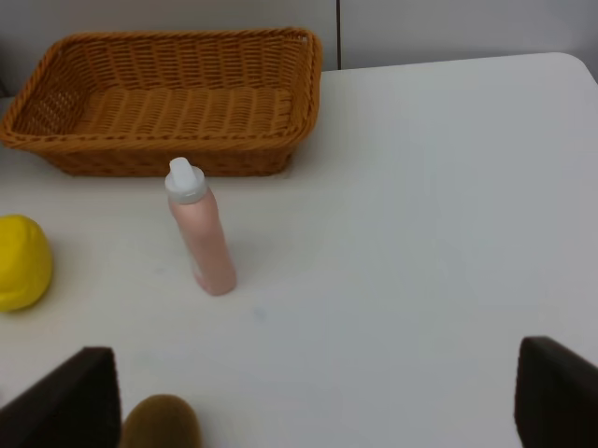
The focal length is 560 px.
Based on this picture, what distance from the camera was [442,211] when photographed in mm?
503

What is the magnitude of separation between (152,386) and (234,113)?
0.33 m

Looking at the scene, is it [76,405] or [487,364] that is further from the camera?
[487,364]

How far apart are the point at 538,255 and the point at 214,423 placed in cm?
28.5

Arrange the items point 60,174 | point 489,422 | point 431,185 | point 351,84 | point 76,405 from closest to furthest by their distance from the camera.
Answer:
point 76,405 < point 489,422 < point 431,185 < point 60,174 < point 351,84

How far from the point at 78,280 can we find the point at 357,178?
0.27 metres

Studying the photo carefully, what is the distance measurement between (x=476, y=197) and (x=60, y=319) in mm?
372

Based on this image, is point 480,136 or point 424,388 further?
point 480,136

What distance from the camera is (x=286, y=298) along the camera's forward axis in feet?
1.49

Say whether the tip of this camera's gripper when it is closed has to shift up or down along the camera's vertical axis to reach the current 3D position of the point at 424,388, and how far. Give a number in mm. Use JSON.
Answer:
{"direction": "down", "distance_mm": 81}

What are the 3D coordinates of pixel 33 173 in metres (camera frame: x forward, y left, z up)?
(0.590, 0.274, 0.057)

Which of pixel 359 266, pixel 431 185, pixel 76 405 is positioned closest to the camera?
pixel 76 405

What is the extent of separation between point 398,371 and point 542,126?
314 millimetres

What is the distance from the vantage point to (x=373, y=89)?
64.0 centimetres

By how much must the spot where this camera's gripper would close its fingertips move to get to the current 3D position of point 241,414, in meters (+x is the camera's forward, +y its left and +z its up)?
(0.272, 0.043, -0.099)

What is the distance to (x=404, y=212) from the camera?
1.660ft

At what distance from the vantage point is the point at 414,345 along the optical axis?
41.5 centimetres

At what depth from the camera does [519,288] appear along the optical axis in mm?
441

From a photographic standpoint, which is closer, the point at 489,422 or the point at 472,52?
the point at 489,422

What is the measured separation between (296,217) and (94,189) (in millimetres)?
210

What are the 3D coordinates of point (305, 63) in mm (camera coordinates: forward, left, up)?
(601, -8, 175)

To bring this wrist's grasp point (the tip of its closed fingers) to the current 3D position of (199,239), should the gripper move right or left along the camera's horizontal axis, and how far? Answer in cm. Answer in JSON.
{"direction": "left", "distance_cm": 7.6}

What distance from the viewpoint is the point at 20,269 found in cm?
43.5

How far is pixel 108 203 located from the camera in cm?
55.0

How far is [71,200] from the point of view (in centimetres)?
55.6

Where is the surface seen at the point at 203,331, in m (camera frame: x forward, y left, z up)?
(0.441, 0.074, -0.081)

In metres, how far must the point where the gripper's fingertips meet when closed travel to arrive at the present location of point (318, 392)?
0.29
